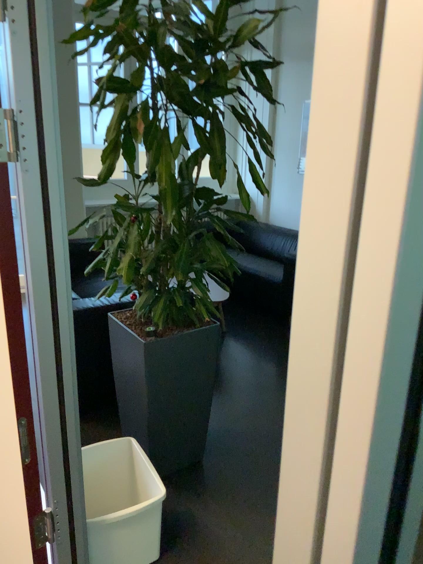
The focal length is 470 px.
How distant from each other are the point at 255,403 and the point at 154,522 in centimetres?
118

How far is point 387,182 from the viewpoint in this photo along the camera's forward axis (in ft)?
0.99

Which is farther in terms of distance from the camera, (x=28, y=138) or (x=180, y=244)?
(x=180, y=244)

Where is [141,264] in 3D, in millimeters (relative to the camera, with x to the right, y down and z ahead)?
(-305, -50, 2045)

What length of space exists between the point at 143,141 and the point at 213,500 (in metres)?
1.56

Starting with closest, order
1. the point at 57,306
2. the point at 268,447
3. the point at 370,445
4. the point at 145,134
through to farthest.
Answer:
the point at 370,445 < the point at 57,306 < the point at 145,134 < the point at 268,447

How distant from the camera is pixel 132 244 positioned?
1966mm

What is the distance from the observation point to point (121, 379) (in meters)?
2.25

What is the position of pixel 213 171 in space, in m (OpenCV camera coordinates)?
(0.01, -0.41, 1.85)

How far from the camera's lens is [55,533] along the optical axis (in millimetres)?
1447

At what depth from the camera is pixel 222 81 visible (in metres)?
1.81

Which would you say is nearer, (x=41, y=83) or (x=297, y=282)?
(x=297, y=282)

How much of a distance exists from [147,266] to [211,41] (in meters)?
0.94

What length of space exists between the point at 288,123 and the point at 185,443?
377 cm

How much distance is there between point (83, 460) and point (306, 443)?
6.24 feet

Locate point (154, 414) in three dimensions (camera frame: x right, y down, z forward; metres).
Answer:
(-0.25, 0.62, 2.09)

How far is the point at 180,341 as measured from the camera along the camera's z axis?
6.66ft

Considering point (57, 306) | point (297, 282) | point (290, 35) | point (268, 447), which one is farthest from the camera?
point (290, 35)

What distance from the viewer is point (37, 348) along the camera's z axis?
1258 mm

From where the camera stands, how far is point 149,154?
5.63 ft

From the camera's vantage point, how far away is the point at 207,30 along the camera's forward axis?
69.9 inches

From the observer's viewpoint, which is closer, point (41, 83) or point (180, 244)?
point (41, 83)

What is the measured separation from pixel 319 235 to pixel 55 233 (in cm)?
97
